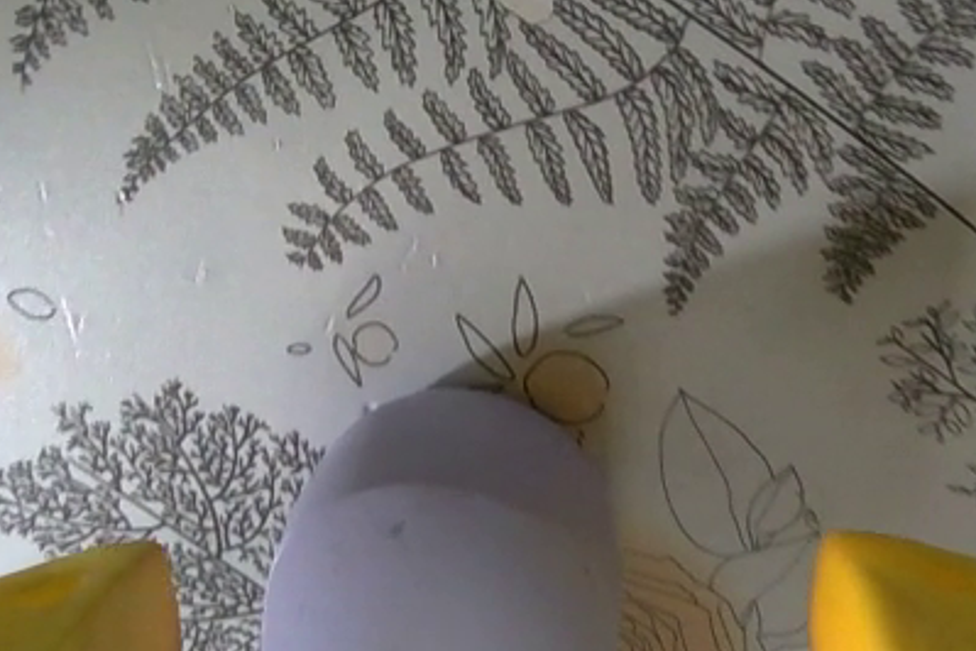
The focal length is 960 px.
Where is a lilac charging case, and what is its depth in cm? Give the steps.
Location: (439, 615)
Edge pixels: (270, 578), (620, 578)
Size in the image = 620 - 270 = 350 px
Physical size ≈ 4.0 cm
Depth = focal length × physical size / size in the image = 960 × 4.0 / 350 = 11.0 cm
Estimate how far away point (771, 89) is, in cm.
10.2
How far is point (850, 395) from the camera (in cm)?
11.5
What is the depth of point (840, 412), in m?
0.12
